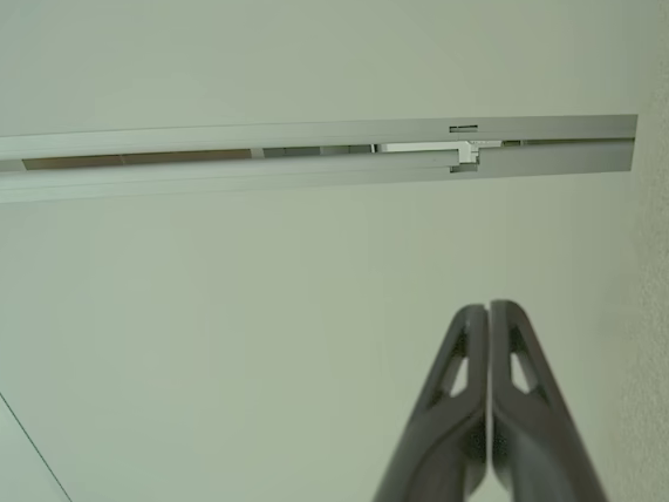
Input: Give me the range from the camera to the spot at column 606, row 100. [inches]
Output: 25.5 in
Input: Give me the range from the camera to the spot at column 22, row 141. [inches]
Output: 30.4 in
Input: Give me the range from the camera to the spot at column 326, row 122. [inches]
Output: 28.2 in
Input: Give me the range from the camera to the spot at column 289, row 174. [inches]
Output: 29.4 in
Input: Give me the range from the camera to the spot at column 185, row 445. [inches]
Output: 40.1 in
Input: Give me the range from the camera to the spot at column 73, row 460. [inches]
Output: 42.1 in
